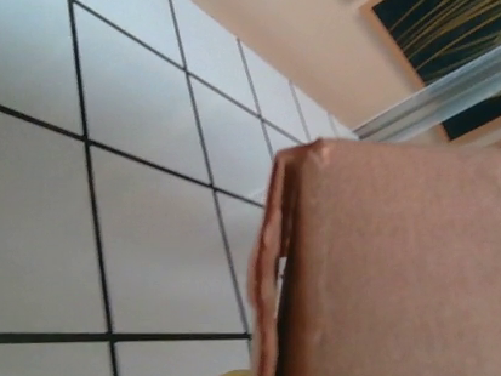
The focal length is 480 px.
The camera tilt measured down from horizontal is 27 deg.
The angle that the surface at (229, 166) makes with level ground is 0 deg.
